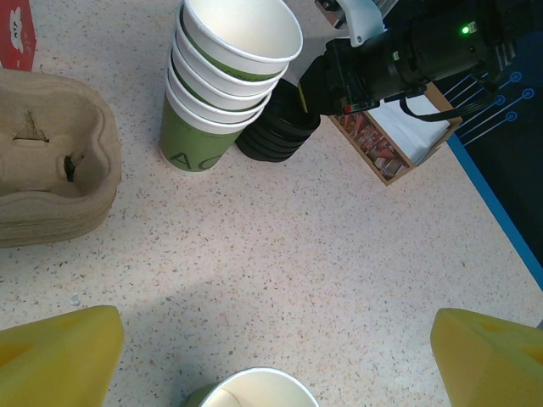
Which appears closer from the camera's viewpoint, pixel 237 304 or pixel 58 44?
pixel 237 304

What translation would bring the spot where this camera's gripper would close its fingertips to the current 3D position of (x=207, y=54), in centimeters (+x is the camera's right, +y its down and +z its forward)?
(-4.3, -13.0, 12.0)

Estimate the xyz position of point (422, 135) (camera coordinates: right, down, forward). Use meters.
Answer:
(0.247, -0.111, 0.538)

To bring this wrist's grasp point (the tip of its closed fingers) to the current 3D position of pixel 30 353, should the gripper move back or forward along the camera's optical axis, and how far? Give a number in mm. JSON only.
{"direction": "back", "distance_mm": 27}

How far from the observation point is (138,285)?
0.288 metres

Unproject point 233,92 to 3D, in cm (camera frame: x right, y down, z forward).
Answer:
(-2.7, -7.8, 23.2)

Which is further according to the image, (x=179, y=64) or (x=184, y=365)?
(x=184, y=365)

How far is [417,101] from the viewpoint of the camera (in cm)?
57.3

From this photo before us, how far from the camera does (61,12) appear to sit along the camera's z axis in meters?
0.373

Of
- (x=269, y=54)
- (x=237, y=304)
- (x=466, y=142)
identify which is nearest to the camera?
(x=269, y=54)

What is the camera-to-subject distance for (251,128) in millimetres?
360

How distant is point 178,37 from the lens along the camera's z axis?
0.225 metres

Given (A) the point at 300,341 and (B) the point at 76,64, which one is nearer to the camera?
(A) the point at 300,341

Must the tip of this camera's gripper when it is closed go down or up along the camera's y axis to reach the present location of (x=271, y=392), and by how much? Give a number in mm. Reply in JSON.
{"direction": "down", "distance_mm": 94}

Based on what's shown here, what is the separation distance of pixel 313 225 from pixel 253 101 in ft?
0.636

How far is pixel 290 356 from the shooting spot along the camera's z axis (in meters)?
0.320

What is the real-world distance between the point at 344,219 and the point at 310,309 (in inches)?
5.18

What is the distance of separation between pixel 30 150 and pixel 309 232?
11.03 inches

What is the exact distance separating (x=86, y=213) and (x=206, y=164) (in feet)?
0.458

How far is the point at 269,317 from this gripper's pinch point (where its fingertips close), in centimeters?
24.7

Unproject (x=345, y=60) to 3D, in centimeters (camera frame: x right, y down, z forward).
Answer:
(7.0, -13.4, 30.9)

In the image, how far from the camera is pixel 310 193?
1.383 ft

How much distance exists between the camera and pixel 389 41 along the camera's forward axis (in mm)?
280

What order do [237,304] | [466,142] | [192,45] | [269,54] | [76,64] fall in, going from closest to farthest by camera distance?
1. [192,45]
2. [269,54]
3. [237,304]
4. [76,64]
5. [466,142]

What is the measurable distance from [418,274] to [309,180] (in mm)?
197

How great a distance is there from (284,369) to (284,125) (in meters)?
0.240

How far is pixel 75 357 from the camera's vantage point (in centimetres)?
7.4
